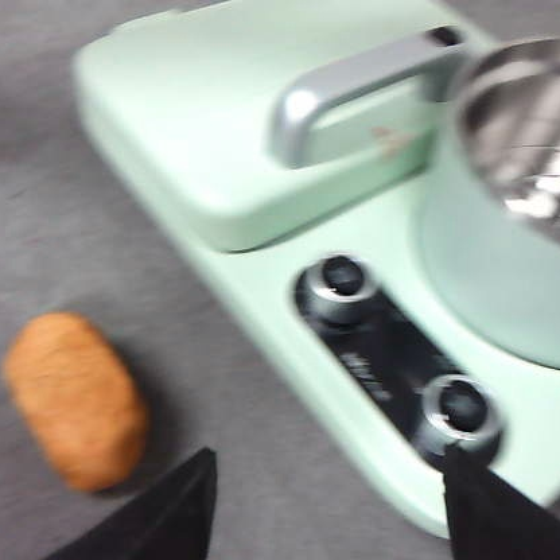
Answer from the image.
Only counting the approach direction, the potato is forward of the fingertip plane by 14.3 centimetres.
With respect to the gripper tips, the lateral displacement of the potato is 11.4 centimetres to the left.
